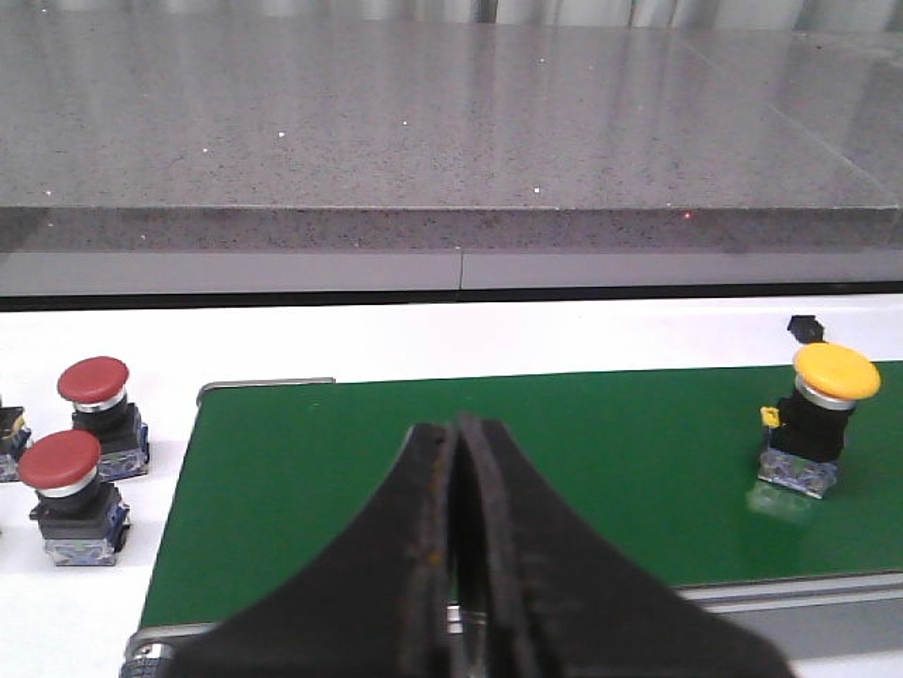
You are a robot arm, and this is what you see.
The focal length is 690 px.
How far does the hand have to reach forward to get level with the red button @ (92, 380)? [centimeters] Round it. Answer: around 27 cm
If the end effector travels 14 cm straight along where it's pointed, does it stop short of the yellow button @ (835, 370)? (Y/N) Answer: Y
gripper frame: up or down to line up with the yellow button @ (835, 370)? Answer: down
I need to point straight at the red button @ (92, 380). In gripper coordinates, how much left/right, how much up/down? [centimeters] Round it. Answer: left 20 cm, down 11 cm
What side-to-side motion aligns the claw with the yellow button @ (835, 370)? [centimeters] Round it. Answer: right 19 cm
